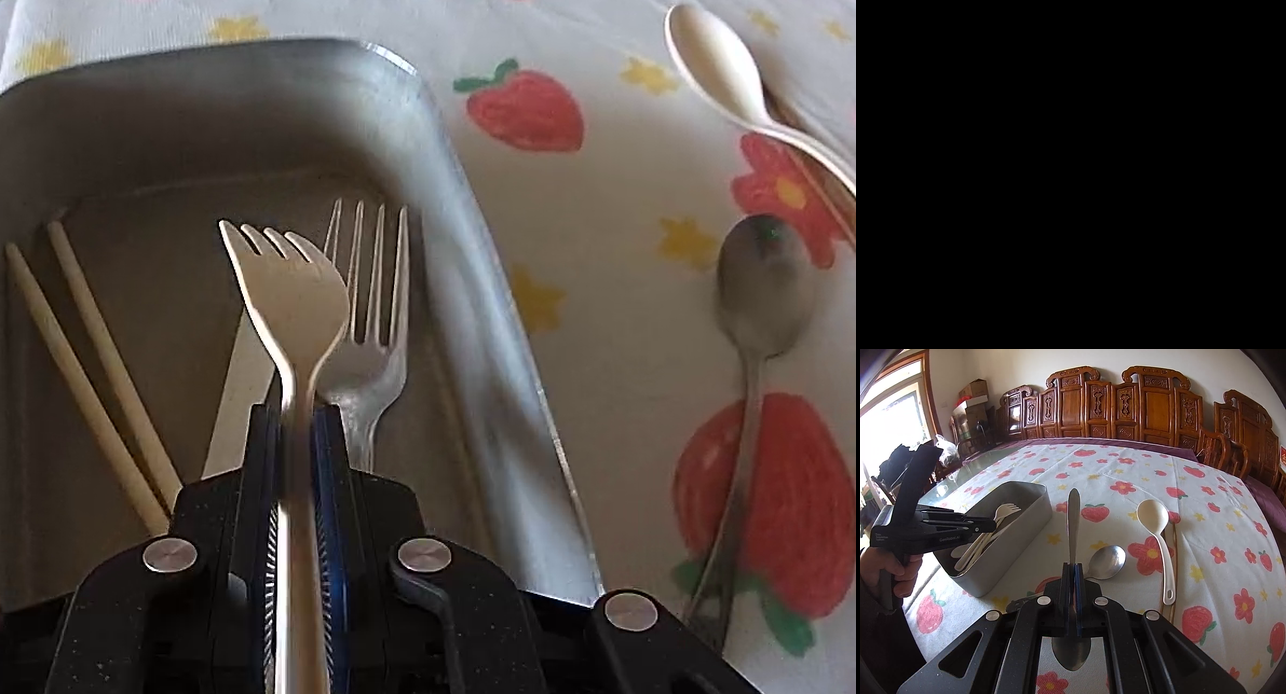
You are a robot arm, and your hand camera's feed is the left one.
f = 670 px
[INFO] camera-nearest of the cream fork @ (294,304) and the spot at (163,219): cream fork @ (294,304)
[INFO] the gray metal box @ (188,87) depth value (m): 0.16
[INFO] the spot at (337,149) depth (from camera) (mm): 197
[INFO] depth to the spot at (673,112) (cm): 26
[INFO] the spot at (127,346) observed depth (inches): 7
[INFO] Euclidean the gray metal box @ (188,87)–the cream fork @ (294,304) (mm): 80
